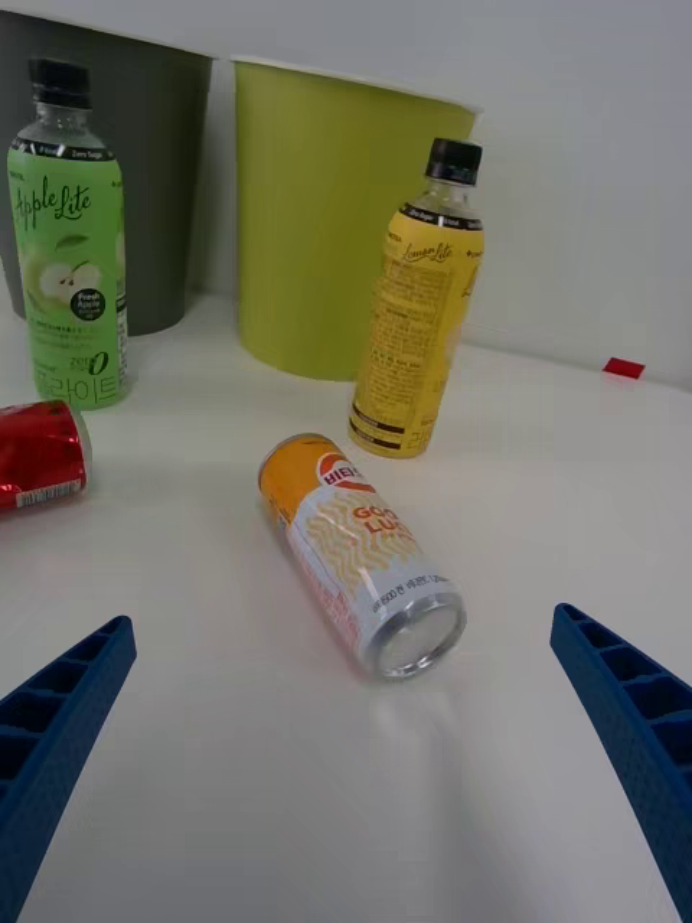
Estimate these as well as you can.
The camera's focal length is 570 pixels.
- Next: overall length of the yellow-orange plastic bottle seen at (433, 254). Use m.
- 0.203 m
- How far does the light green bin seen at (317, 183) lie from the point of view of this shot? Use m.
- 0.421 m
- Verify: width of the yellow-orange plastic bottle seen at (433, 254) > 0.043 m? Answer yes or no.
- Yes
